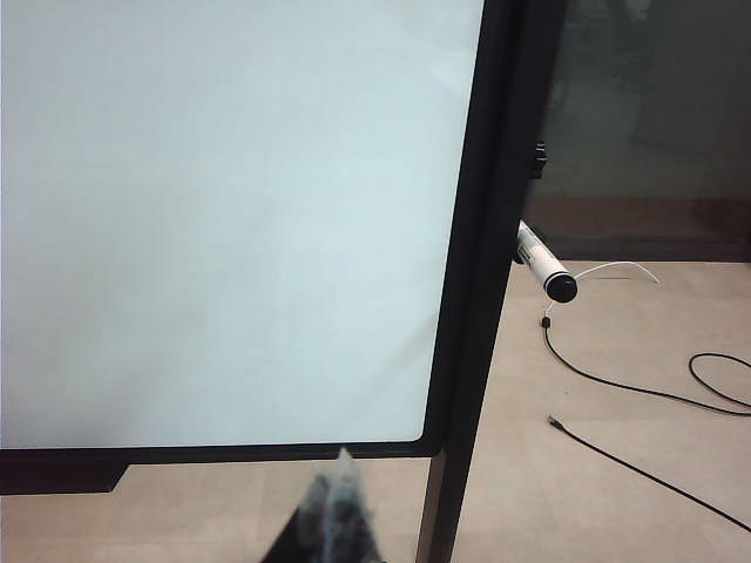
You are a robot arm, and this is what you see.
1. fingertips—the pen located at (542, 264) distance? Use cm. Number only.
21.4
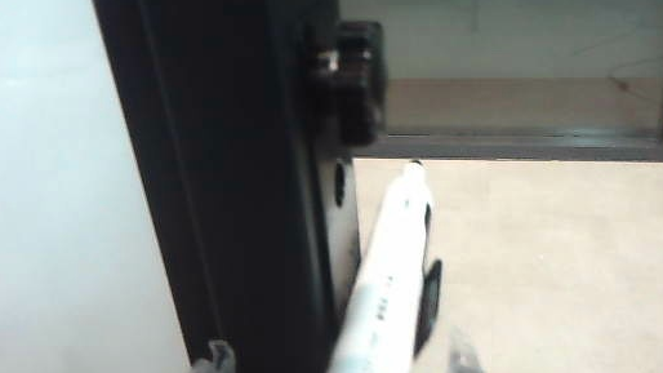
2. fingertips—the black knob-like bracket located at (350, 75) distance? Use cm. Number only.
4.7
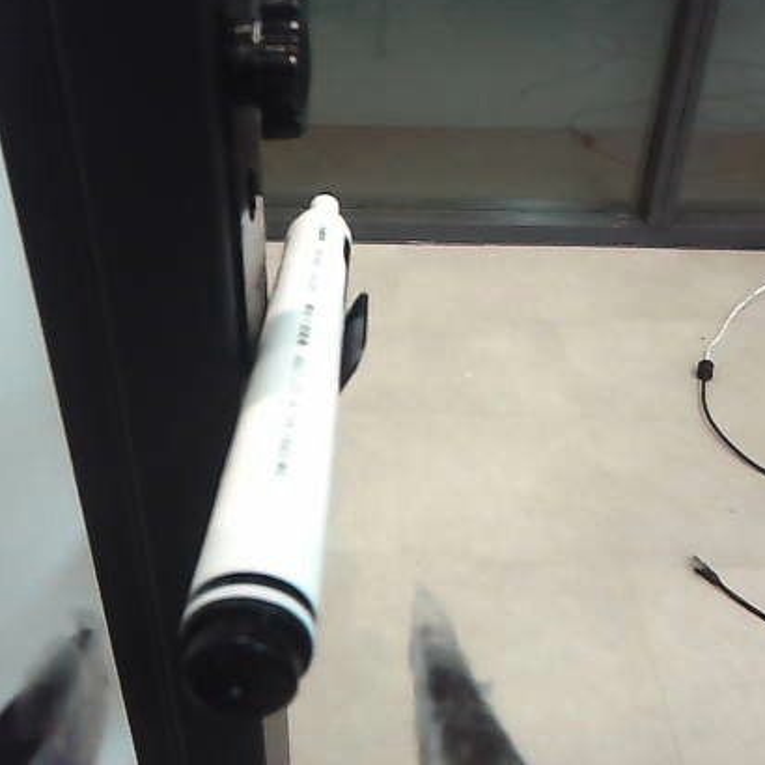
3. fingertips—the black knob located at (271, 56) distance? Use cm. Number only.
7.6
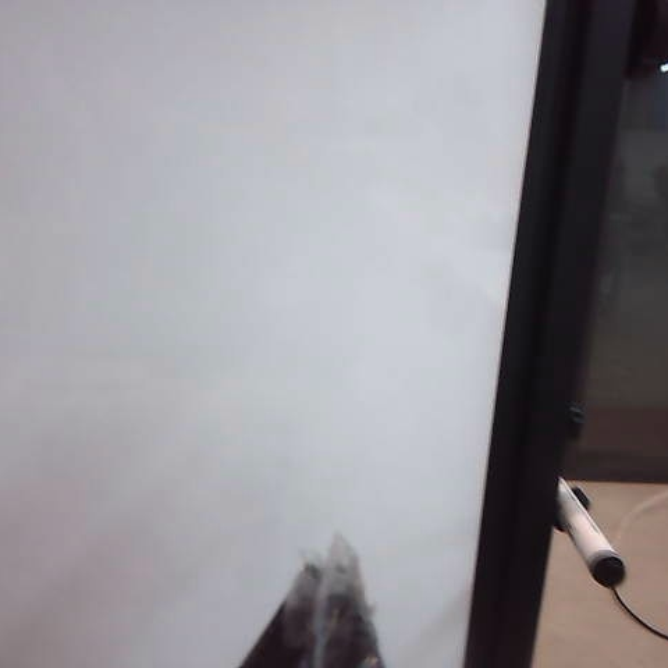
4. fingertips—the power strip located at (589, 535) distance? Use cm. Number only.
24.3
